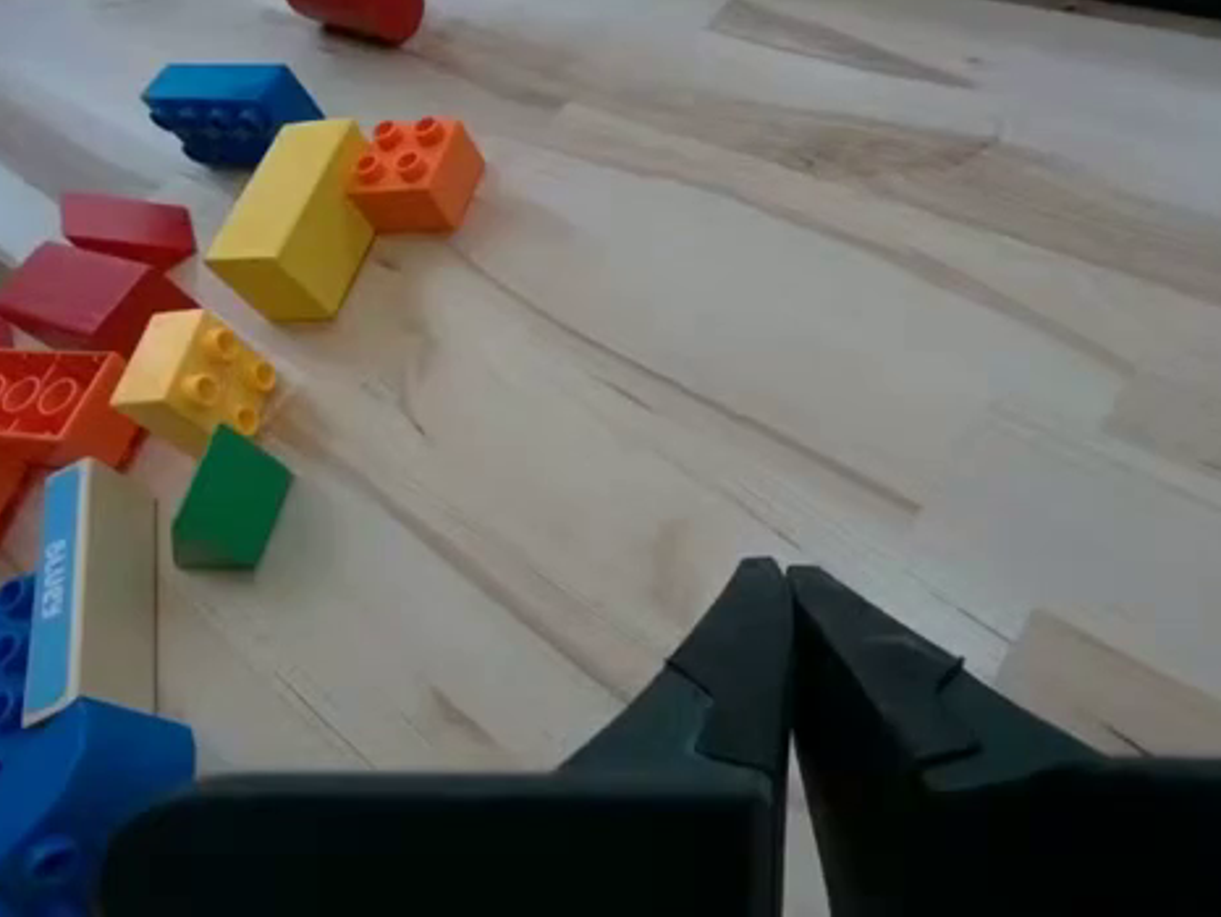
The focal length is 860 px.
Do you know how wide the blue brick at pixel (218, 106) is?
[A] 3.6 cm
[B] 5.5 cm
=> A
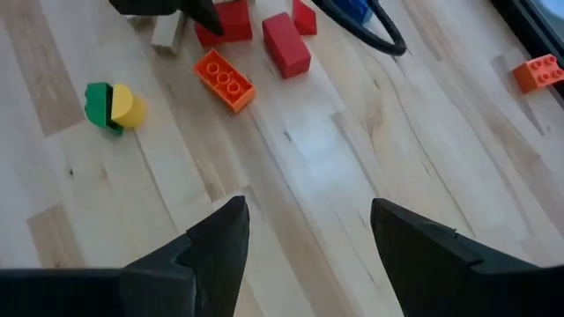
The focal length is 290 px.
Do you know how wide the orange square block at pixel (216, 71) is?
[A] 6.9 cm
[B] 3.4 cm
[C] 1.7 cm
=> B
